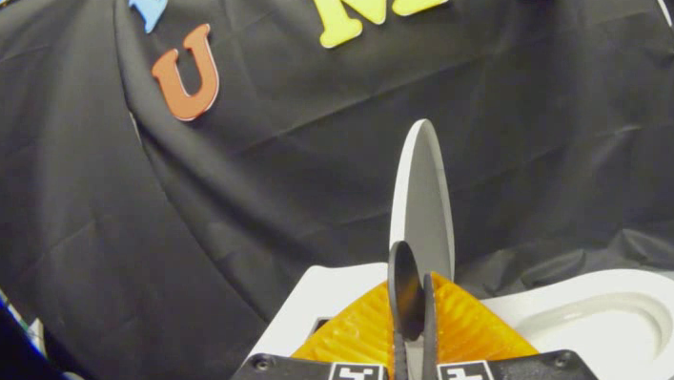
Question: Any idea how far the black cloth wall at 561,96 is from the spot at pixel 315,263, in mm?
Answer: about 1134mm

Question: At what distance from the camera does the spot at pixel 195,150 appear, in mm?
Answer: about 1067mm

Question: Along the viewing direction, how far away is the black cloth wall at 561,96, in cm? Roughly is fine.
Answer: about 69cm

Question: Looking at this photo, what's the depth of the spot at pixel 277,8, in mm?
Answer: about 771mm

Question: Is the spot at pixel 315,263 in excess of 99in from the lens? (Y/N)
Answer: N

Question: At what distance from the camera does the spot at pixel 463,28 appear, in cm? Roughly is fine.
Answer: about 67cm

